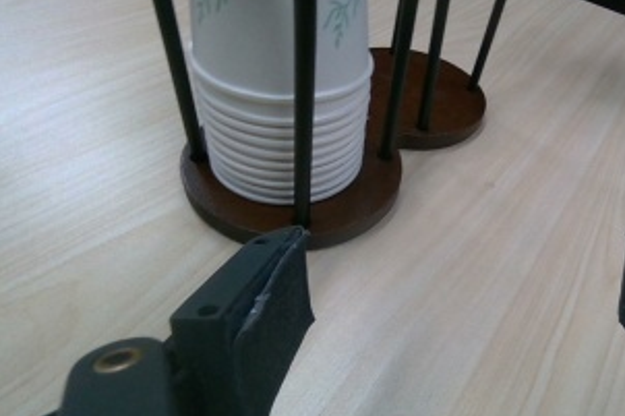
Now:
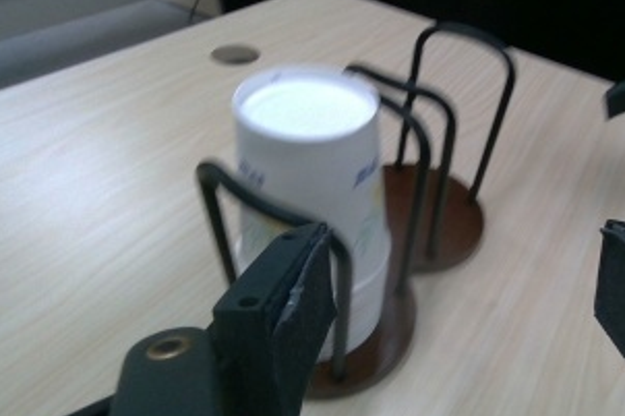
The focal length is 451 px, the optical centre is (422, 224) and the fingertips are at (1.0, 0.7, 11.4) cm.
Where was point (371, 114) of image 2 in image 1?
out of view
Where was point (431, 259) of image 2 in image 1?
[422, 131]
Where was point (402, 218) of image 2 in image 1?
[384, 90]
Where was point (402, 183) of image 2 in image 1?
[394, 64]
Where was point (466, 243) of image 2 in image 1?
[463, 122]
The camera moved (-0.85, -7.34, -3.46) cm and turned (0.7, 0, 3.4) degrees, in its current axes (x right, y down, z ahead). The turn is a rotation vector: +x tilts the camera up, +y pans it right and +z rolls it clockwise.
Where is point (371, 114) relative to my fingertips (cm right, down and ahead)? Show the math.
In image 1: out of view, so can't triangulate
Depth by eye ≈ 16.7 cm
Right of the camera = (x - centre x) · depth / focal length = (371 - 422) · 16.7 / 451 = -1.9 cm
Down from the camera = (y - centre y) · depth / focal length = (114 - 224) · 16.7 / 451 = -4.1 cm
From the fingertips = (right, down, depth) - fingertips = (-1.9, -4.1, 16.7) - (1.0, 0.7, 11.4) = (-2.9, -4.8, 5.3) cm
If I closed now, would that point be between the fingertips? no
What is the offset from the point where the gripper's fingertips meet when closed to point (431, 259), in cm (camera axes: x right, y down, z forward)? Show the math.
In image 1: (422, 131)
Lens distortion: small
Without the rotation = (422, 131) rotated by (-0.7, 0, -3.4) degrees = (417, 137)
Parallax in y = 137 - 259 = -122 px
Pixels from centre = 137 - 224 = -87 px
Depth = (focal length · move down - pixels from centre · move ahead) / parallax = (451 · (-7.34) - (-87) · (-3.46)) / (-122) = (-3310.34 - 301.02) / (-122) = -3611.36 / (-122) = 29.6 cm
Right of the camera = (x - centre x) · depth / focal length = (431 - 422) · 29.6 / 451 = 0.6 cm
Down from the camera = (y - centre y) · depth / focal length = (259 - 224) · 29.6 / 451 = 2.3 cm
From the fingertips = (right, down, depth) - fingertips = (0.6, 2.3, 29.6) - (1.0, 0.7, 11.4) = (-0.4, 1.6, 18.2) cm
If I closed now, would that point be between the fingertips? no
